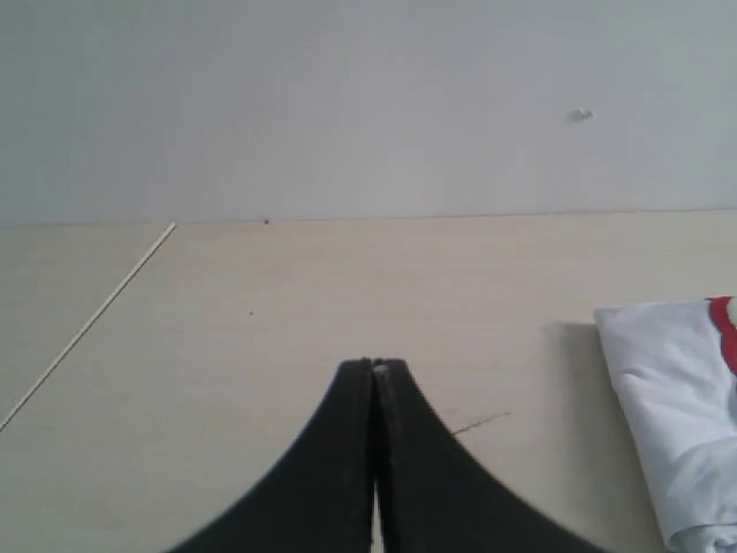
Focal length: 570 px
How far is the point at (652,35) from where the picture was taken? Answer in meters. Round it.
0.57 meters.

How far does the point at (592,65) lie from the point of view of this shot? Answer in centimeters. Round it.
59 centimeters.

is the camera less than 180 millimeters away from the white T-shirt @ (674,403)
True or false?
False.

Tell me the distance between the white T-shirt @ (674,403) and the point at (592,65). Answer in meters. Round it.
0.36 meters.

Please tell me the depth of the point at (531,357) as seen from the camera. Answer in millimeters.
472 millimeters.

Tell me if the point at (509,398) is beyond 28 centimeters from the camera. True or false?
True.

